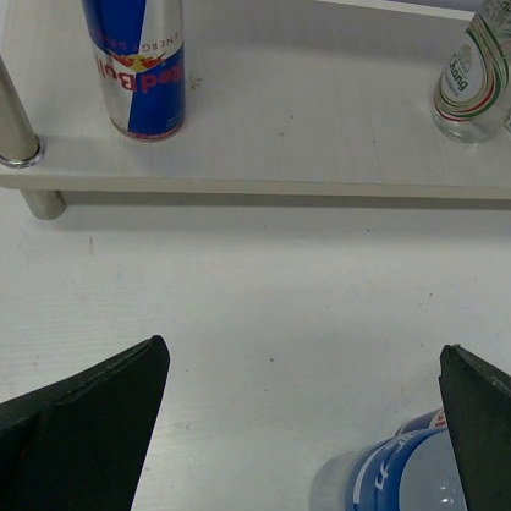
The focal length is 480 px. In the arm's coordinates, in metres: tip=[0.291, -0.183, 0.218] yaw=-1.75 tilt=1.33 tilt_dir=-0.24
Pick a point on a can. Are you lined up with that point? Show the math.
Can: pixel (136, 36)
Where the gripper would land, going straight down: (236, 445)
Error right in the picture ≈ -0.086 m
Error up in the picture ≈ 0.187 m
Picture right, in the arm's axes = (cos(yaw), sin(yaw)) = (cos(-1.75), sin(-1.75)) = (-0.178, -0.984)
Picture up, in the arm's axes = (-sin(yaw), cos(yaw)) = (0.984, -0.178)
Move = error right × picture right + error up × picture up = -0.086 × (-0.178, -0.984) + 0.187 × (0.984, -0.178) = (0.199, 0.051) m
Goal = tip + move = (0.291, -0.183) + (0.199, 0.051) = (0.490, -0.132) m
Distance to move = √(0.199² + 0.051²) = 0.205 m
Lined up (within 0.02 m)? 0.205 ≥ 0.02, so no
